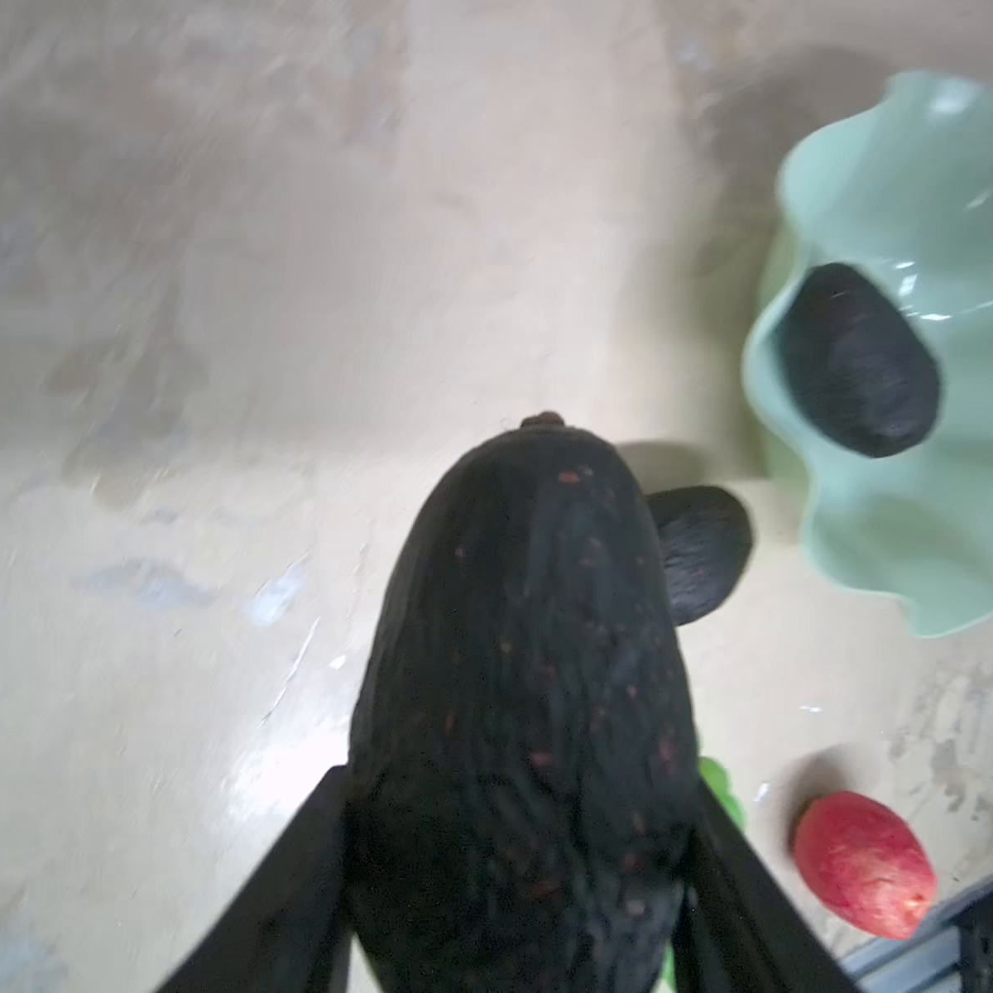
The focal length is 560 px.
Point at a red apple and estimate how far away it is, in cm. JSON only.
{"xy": [861, 860], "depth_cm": 27.0}
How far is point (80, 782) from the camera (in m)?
0.191
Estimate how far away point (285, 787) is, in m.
0.214
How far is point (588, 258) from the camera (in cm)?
25.2
